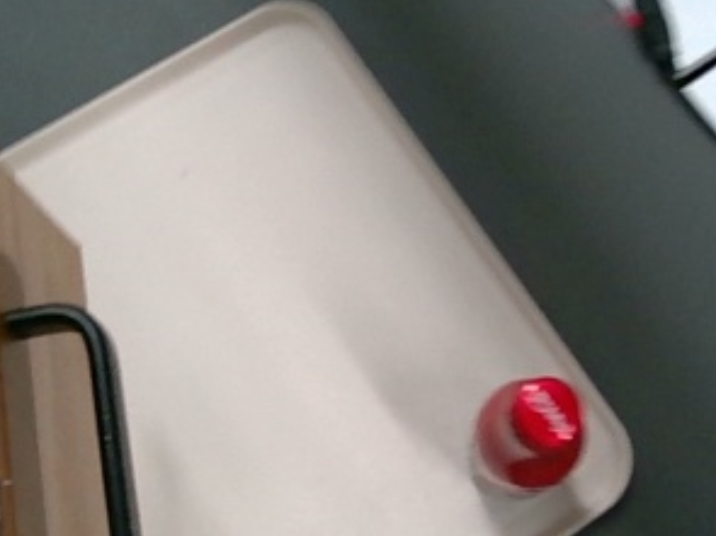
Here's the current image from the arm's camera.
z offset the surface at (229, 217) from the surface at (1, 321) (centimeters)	30.3
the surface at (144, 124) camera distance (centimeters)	61.0
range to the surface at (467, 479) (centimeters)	53.5
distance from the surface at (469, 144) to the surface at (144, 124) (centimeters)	20.9
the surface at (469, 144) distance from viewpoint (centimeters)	59.3
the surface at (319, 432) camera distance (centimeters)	54.8
